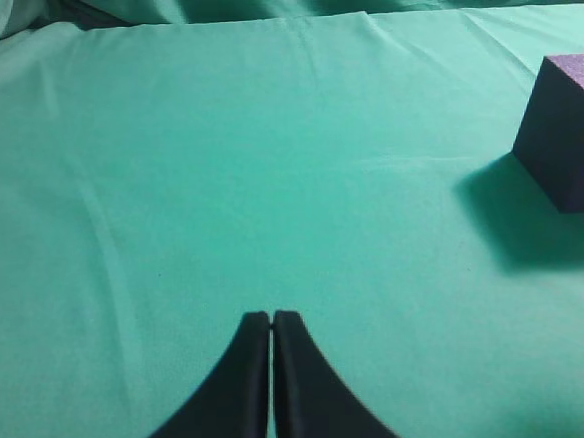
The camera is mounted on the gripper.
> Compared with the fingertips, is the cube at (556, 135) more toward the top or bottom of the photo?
The cube at (556, 135) is nearer the top of the photo than the fingertips.
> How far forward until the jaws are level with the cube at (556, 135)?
23 cm in the pointing direction.
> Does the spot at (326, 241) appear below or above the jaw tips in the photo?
The spot at (326, 241) appears above the jaw tips in the photo.
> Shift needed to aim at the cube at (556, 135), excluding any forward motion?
Adjust 19 cm right and 1 cm up.
